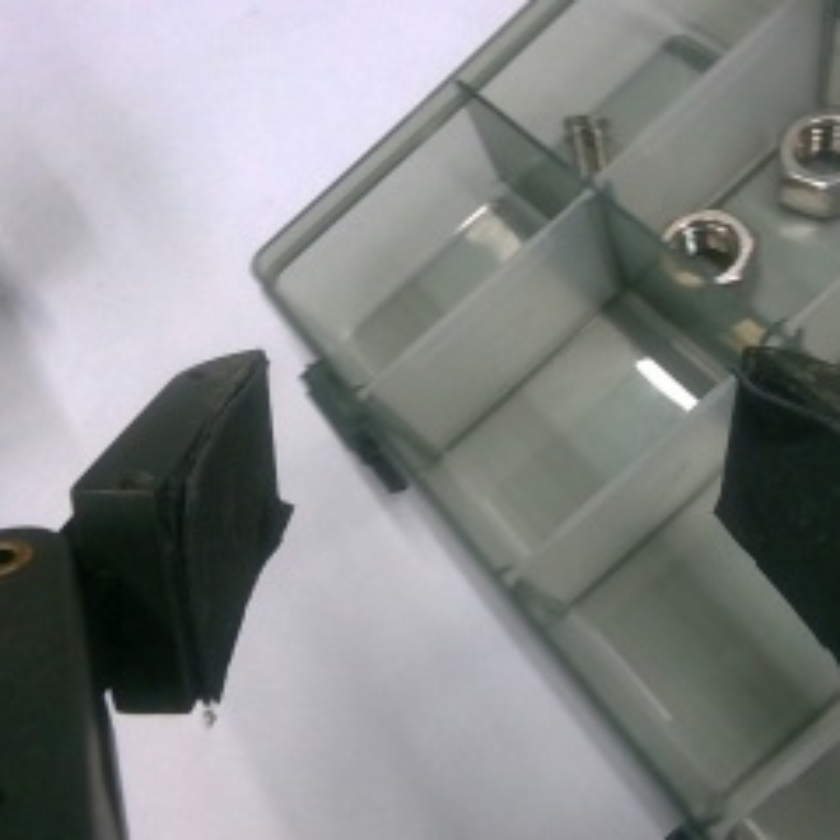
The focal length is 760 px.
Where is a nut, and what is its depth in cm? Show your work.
Pixel: (831, 148)
Endpoints: (829, 113), (829, 215)
Apparent span = 215 − 113 = 102 px
Actual span ≈ 2.4 cm
Depth = focal length × actual span / apparent span = 760 × 2.4 / 102 = 17.9 cm
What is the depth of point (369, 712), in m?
0.17
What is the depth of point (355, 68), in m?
0.25
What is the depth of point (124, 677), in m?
0.07
